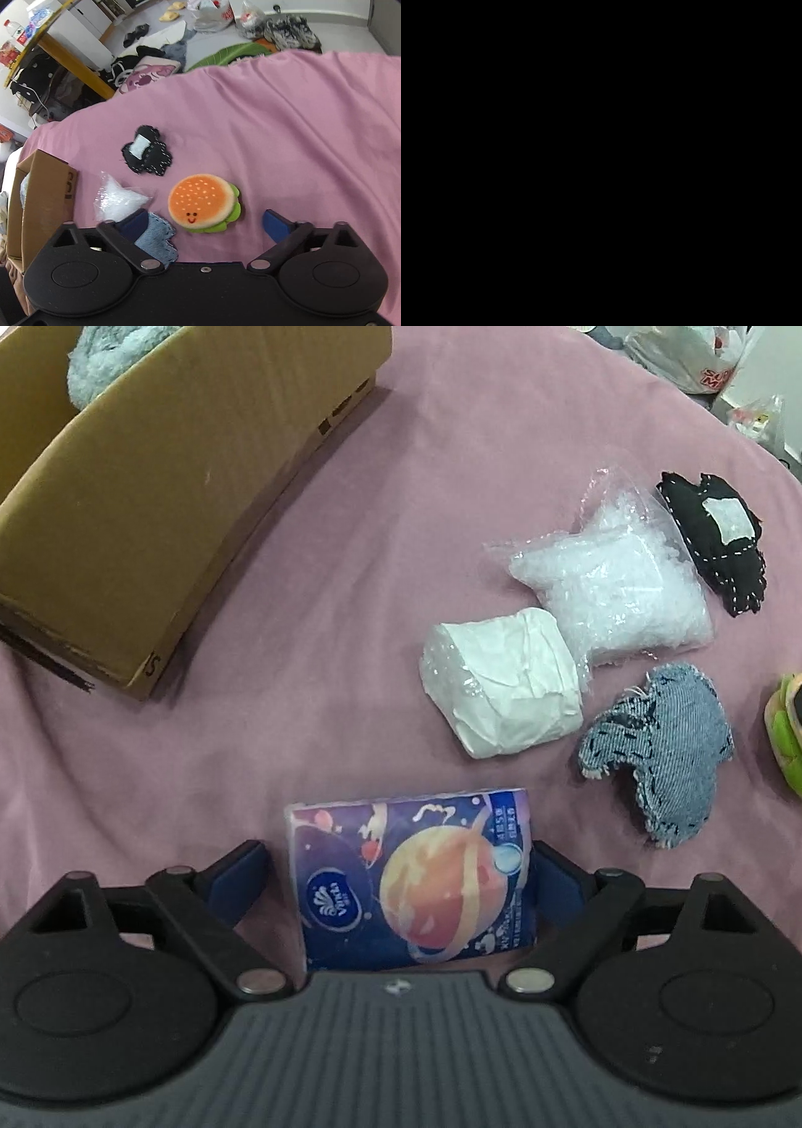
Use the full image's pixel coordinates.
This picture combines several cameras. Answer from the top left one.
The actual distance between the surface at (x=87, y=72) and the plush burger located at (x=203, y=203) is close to 96.8 centimeters.
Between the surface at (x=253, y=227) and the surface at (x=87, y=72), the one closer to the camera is the surface at (x=253, y=227).
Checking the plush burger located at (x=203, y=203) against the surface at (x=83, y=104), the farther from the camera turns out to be the surface at (x=83, y=104).
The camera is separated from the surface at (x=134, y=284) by 4.6 centimeters.
